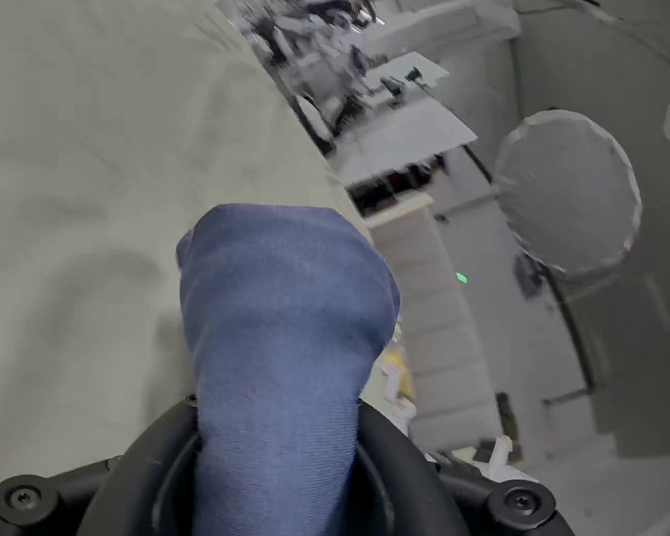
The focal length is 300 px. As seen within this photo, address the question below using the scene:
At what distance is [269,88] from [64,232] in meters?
0.92

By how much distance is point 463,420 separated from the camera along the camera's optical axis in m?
0.99

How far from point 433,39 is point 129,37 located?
6.72 metres

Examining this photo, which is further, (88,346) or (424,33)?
(424,33)

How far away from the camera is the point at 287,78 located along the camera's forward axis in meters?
3.65

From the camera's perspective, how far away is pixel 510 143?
130.5cm

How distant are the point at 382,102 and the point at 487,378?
2.57 metres

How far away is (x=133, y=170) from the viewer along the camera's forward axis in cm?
21.6

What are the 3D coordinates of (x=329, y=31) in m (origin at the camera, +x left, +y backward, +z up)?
(-0.079, -3.006, 2.979)

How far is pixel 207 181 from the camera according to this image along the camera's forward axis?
1.080ft

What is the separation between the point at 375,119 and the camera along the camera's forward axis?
3.78 meters

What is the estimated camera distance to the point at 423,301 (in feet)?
4.18

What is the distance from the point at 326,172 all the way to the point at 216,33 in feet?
2.19

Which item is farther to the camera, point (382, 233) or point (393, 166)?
point (393, 166)

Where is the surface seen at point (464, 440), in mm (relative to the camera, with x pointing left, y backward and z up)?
(-509, -949, -638)

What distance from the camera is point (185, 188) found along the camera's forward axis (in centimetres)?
28.4

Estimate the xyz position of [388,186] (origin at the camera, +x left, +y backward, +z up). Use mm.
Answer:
(-809, -4285, 1192)

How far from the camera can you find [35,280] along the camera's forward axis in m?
0.11

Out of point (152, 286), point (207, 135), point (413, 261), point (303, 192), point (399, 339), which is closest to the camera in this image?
point (152, 286)

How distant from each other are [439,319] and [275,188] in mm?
943

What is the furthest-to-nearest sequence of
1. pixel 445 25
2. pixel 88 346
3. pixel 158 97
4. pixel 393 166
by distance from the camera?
pixel 445 25 → pixel 393 166 → pixel 158 97 → pixel 88 346

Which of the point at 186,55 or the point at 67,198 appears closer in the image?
the point at 67,198

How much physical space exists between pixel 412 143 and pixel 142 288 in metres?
3.40
